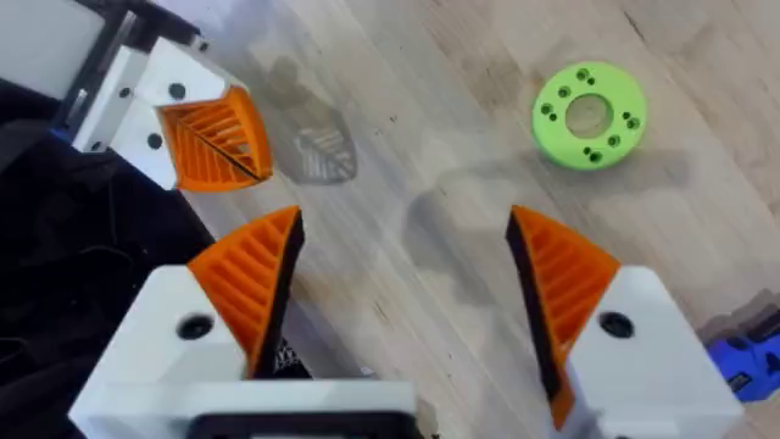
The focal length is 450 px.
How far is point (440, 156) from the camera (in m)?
0.43
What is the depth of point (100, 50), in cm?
27.8
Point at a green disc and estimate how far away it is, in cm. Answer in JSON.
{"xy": [588, 112], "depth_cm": 39.2}
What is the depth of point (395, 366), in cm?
46.6
